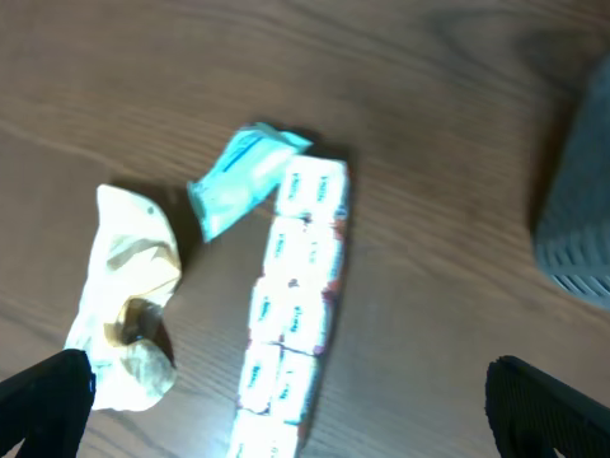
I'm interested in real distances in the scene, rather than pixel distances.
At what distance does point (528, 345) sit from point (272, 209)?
272 mm

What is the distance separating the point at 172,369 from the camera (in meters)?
0.399

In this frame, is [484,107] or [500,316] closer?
[500,316]

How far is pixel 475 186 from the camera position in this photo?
16.13 inches

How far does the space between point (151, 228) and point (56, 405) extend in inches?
12.94

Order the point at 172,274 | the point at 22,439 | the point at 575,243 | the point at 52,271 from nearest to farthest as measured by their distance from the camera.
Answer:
the point at 22,439 < the point at 575,243 < the point at 172,274 < the point at 52,271

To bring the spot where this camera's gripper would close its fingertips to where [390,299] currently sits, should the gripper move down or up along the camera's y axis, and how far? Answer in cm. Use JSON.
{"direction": "down", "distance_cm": 3.4}

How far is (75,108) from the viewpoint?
0.462m

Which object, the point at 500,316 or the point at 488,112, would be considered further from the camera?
the point at 488,112

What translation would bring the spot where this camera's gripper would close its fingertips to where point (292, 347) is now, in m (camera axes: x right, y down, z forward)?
(-0.005, 0.063, 0.242)

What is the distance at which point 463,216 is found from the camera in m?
0.406

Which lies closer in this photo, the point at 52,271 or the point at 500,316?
the point at 500,316

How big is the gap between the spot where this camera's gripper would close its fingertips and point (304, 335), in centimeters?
25.0

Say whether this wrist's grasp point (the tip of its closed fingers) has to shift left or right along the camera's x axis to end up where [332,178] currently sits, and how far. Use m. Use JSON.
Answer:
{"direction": "right", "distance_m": 0.027}

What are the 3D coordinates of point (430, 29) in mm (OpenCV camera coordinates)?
(132, -210, 440)

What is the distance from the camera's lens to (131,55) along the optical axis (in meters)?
0.466

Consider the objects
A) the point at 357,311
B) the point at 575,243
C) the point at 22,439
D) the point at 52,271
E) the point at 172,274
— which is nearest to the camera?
the point at 22,439

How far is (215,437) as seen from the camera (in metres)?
0.393

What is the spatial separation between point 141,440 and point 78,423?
36.8 centimetres

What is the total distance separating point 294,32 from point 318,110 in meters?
0.096

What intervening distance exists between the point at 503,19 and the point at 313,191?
287mm

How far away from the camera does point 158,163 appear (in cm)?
44.2

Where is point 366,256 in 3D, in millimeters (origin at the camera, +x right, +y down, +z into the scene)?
(60, 27, 408)

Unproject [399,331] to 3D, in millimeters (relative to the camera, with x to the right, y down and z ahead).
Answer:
(89, 97, 394)

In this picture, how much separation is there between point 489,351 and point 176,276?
0.968 feet

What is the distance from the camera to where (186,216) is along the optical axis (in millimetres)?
430

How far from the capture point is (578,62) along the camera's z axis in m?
0.420
